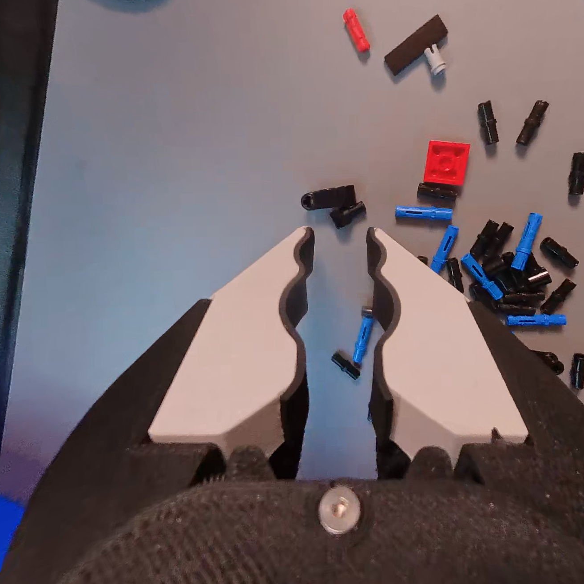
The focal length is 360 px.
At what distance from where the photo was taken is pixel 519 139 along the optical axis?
0.12 m

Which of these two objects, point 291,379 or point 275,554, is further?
point 291,379

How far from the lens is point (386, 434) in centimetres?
7.8

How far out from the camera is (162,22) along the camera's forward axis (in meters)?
0.15

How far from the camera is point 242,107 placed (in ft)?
0.51

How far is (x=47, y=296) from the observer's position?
0.22 m

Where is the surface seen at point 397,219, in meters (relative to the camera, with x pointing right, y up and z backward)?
(0.047, 0.033, -0.151)

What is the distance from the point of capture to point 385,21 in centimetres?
12.7

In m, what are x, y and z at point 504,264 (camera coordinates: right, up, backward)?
(0.089, 0.012, -0.138)

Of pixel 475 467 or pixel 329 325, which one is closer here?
pixel 475 467

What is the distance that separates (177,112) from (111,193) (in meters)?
0.05

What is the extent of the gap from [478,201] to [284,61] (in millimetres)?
99

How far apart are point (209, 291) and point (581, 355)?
177 mm

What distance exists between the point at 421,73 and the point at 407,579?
0.500ft

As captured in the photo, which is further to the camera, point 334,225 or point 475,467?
point 334,225

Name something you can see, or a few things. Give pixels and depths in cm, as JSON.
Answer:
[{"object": "grey table", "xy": [174, 162], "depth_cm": 17.2}]

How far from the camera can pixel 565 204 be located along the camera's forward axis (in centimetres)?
13.0

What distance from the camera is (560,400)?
0.213ft
